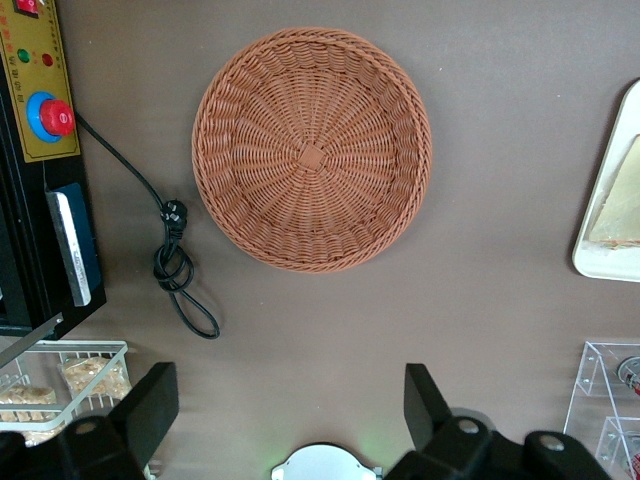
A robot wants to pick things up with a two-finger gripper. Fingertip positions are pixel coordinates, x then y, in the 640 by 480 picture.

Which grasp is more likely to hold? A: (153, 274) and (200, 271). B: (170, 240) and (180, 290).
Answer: A

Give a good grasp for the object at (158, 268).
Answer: [[153, 248], [197, 282]]

